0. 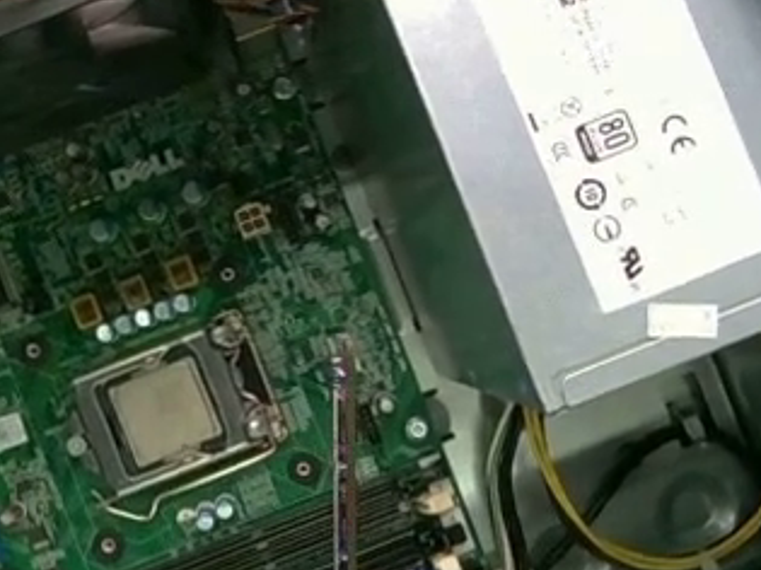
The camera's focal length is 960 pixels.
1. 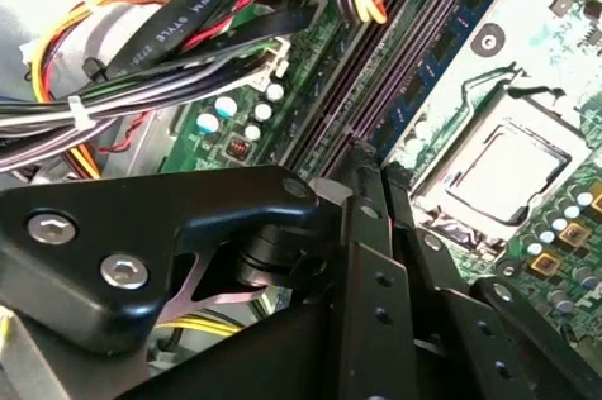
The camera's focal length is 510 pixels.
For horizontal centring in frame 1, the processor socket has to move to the left.
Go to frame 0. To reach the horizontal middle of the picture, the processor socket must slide right.
